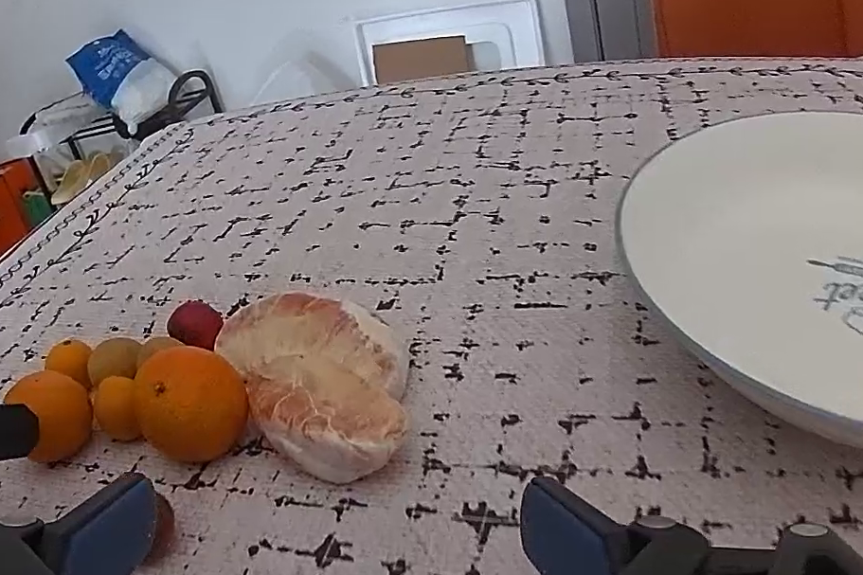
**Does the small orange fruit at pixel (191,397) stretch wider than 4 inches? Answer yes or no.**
no

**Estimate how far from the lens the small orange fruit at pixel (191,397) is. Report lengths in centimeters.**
Maybe 23.5 centimeters.

